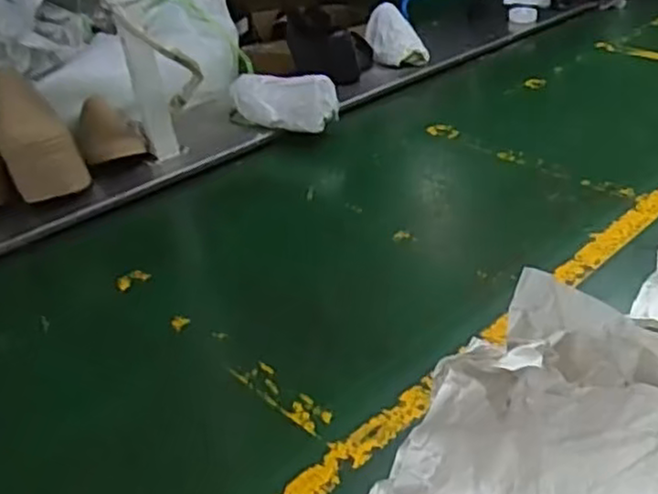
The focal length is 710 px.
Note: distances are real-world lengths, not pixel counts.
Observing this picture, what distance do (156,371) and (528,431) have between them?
0.61 metres

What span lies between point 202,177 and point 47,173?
0.724 ft

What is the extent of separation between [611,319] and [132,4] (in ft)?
2.66

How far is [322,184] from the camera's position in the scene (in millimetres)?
1202

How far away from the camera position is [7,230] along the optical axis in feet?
3.66

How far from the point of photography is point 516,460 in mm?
494

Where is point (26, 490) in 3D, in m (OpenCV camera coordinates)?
(-0.320, 0.262, 0.799)

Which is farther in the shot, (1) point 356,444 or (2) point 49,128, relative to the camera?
(2) point 49,128

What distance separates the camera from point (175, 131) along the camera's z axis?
3.833 feet

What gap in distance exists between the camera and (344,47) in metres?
1.33

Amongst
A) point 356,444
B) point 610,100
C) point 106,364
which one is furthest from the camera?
point 610,100

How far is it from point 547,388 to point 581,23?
1.51m

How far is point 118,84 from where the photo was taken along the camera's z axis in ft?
4.10

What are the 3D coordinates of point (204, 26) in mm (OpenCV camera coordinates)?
(-230, -413, 1372)

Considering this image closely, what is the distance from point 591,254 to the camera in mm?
869

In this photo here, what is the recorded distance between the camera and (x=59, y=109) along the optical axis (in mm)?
1143

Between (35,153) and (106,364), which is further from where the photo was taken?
(35,153)

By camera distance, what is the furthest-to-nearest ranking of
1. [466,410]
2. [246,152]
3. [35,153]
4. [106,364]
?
[246,152]
[35,153]
[106,364]
[466,410]

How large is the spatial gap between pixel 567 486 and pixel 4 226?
0.93 metres

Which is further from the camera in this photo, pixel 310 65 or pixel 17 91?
pixel 310 65

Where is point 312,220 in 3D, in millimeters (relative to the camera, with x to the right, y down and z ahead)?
(-26, -46, 1226)

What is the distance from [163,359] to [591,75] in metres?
1.02

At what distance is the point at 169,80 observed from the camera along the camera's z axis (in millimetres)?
1137
